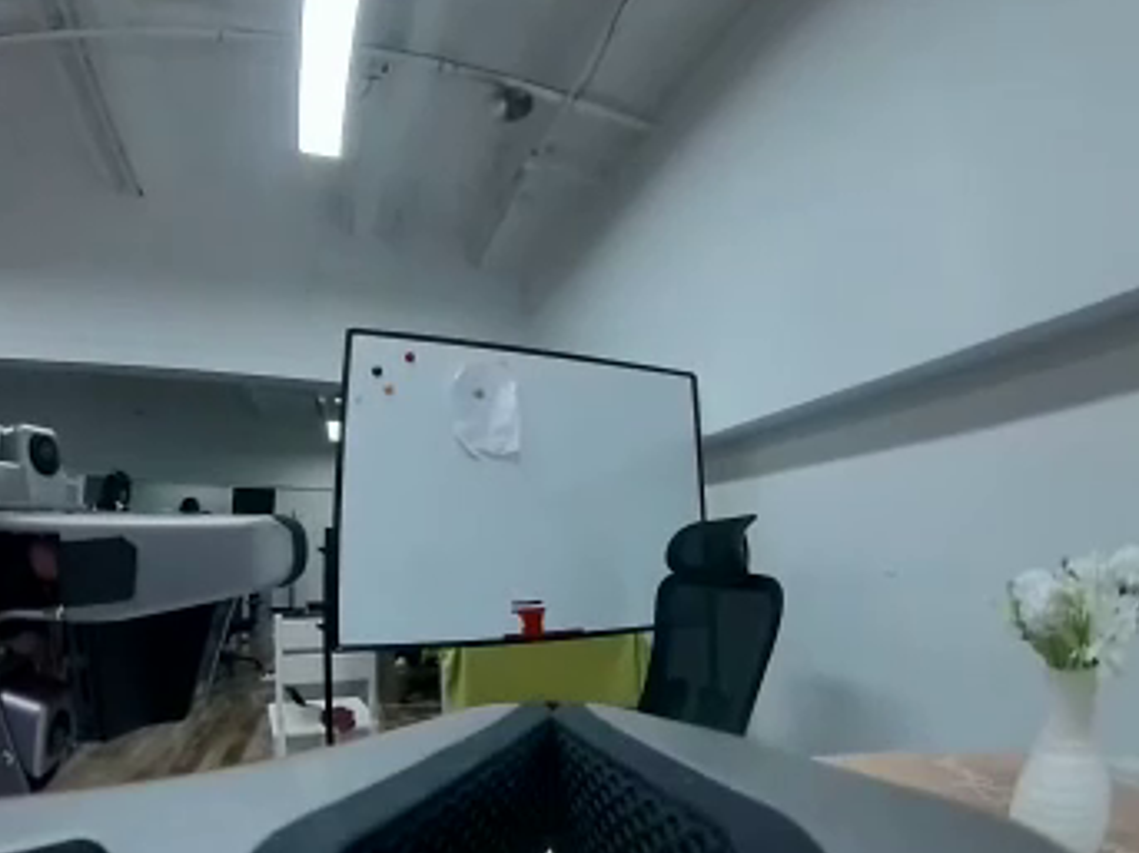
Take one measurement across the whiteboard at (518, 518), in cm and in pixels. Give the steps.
Real span ≈ 86.5 cm
Edges: (510, 636), (530, 354)
Apparent span = sqrt((530 - 510)^2 + (636 - 354)^2) = 283 px
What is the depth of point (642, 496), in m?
1.651
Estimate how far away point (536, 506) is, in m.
1.502
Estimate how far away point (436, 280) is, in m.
3.378
